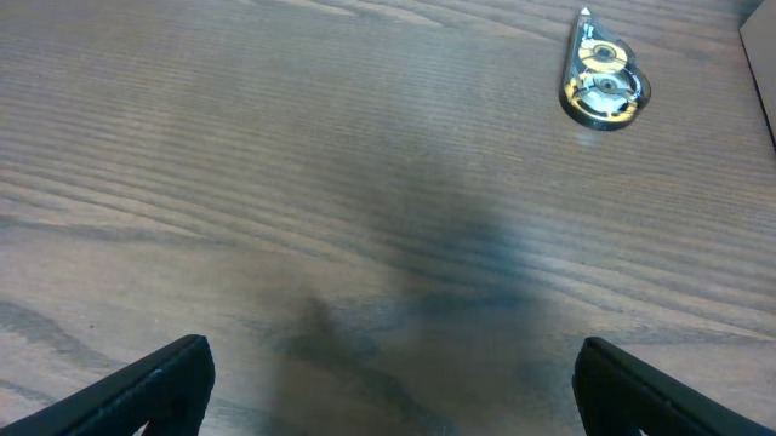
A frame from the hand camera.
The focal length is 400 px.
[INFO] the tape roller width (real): 0.056 m
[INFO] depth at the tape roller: 0.225 m
